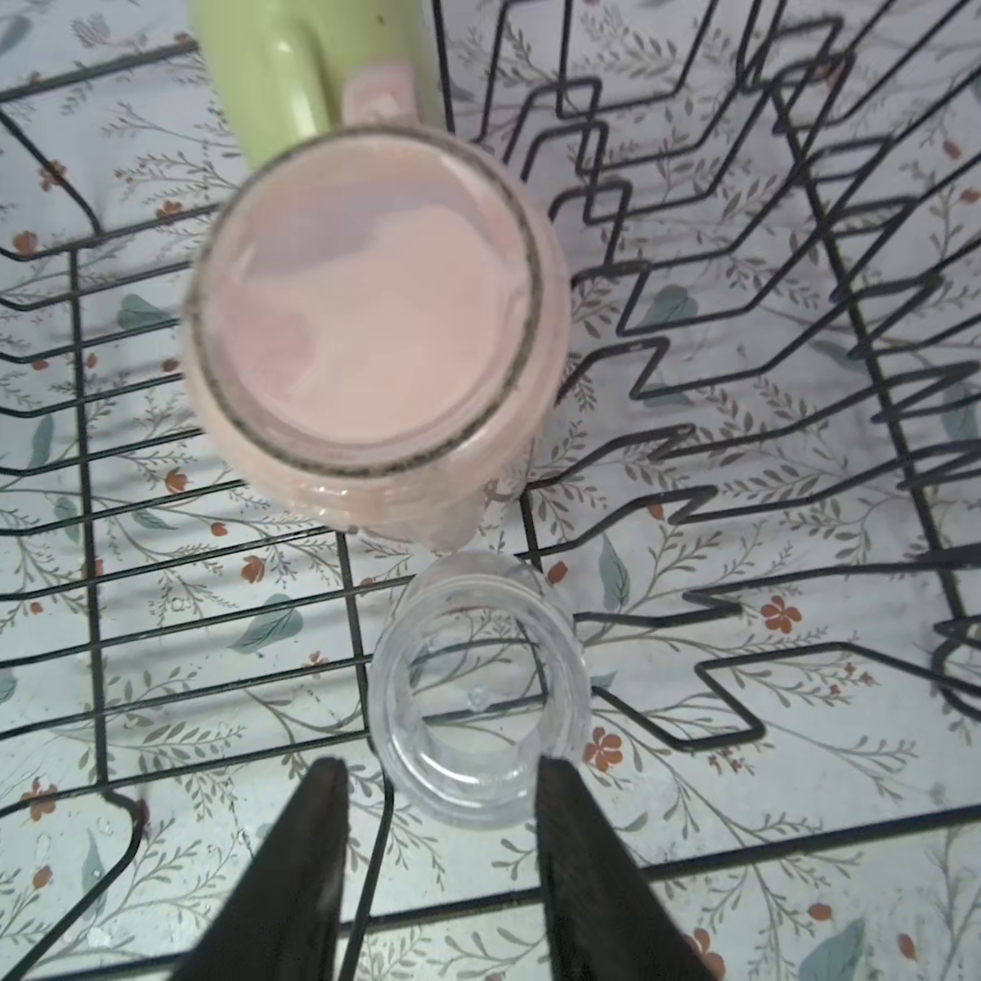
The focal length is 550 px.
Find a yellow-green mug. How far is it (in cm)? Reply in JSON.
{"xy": [287, 52], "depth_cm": 15.3}
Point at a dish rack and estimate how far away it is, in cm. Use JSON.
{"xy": [881, 90], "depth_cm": 26.7}
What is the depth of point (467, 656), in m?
0.235
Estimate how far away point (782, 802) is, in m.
0.217
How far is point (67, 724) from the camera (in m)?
0.245
